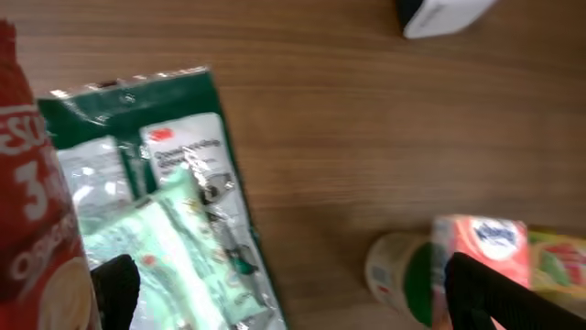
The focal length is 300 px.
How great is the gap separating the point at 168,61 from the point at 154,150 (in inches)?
3.18

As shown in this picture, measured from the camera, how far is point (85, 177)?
0.689ft

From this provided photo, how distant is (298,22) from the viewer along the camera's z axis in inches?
11.23

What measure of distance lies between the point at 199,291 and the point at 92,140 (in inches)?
5.27

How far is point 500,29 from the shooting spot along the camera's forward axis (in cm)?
35.1

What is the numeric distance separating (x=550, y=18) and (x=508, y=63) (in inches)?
4.05

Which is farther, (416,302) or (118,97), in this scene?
(118,97)

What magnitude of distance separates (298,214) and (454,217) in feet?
0.41

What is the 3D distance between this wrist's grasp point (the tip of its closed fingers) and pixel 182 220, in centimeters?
12.5

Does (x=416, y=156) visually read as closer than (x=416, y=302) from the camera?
No

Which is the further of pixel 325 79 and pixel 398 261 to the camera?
pixel 325 79

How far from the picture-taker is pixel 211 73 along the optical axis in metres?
0.26

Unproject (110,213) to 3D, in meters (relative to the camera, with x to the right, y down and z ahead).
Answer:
(-0.131, 0.034, 0.211)

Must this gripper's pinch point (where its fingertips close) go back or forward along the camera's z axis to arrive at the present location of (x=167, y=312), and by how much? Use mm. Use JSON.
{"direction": "forward", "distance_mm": 94}

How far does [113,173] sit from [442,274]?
0.758 feet

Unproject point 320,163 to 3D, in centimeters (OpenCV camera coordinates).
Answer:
(2.4, -0.2, 27.1)

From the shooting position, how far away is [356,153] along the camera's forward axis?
28.2 cm

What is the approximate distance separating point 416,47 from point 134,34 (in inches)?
10.79

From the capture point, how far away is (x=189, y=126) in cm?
23.5

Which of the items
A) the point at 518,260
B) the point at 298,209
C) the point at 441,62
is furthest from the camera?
the point at 441,62

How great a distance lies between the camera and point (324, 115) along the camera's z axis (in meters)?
0.28

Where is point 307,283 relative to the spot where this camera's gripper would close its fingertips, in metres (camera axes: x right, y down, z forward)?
(0.013, 0.067, 0.159)

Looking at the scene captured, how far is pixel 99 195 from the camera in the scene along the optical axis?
0.690 feet

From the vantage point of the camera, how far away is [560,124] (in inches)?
14.01

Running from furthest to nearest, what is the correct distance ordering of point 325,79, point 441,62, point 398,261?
point 441,62 > point 325,79 > point 398,261

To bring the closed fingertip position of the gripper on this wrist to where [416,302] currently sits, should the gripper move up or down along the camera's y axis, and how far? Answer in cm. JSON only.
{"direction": "down", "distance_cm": 5.8}

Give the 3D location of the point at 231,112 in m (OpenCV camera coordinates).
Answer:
(-0.054, -0.046, 0.257)
